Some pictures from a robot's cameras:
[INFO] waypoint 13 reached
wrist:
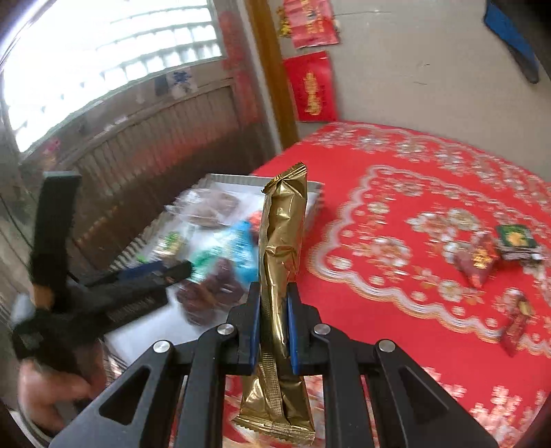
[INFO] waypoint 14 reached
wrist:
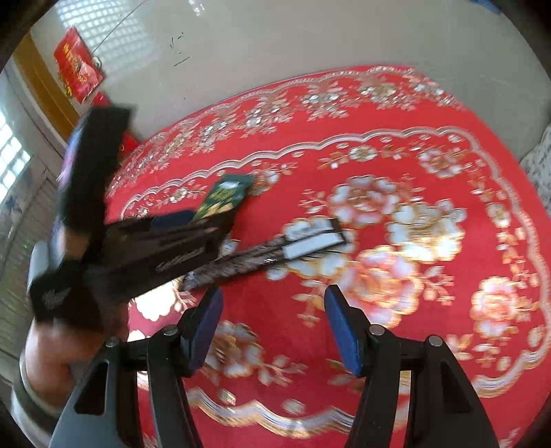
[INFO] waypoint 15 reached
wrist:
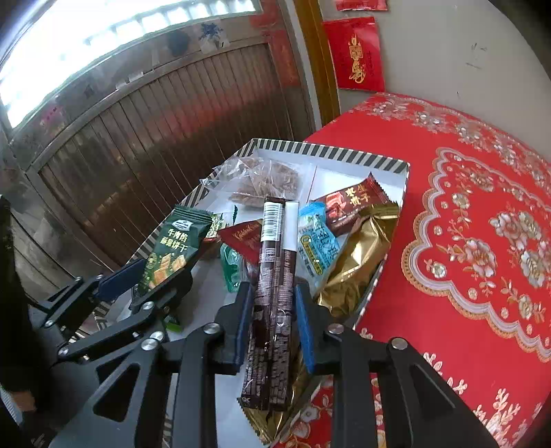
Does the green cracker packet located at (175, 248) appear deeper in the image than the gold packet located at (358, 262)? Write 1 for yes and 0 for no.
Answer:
1
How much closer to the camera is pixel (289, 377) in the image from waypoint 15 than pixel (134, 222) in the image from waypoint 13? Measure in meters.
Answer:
0.356m.
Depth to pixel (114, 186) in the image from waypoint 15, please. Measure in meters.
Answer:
0.315m.
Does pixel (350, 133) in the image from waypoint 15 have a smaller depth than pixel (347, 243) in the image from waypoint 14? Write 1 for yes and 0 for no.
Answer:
0
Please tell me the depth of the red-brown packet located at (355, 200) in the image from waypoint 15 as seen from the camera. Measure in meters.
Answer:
0.184m.
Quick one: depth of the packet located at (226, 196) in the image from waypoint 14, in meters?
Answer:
0.215m.
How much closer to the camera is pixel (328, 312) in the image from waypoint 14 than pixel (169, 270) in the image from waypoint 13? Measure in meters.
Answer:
0.050m.
